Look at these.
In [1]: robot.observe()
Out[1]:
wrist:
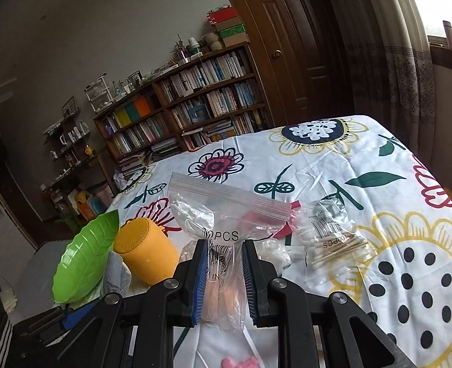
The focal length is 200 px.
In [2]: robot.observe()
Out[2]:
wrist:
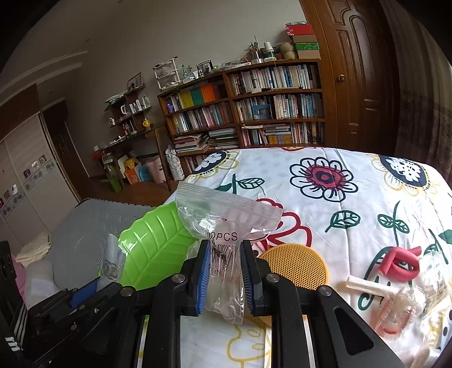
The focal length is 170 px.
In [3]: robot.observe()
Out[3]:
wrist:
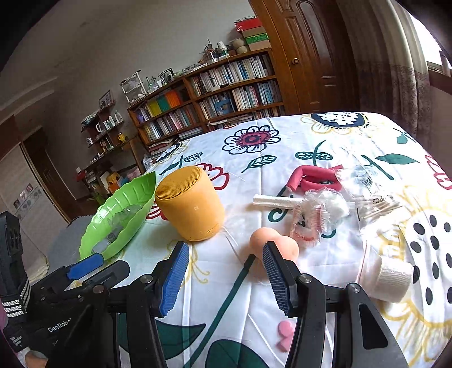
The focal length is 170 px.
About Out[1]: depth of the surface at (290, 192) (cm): 30
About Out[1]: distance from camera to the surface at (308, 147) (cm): 39
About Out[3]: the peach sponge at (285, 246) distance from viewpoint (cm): 14
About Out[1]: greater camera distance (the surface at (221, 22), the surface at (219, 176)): surface at (221, 22)
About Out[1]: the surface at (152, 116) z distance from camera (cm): 163
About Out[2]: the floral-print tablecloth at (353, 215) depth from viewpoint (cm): 23
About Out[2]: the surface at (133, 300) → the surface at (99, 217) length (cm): 143
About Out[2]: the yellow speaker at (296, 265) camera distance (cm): 12
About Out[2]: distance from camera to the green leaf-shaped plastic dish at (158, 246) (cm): 29
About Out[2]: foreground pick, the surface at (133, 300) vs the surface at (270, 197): surface at (133, 300)
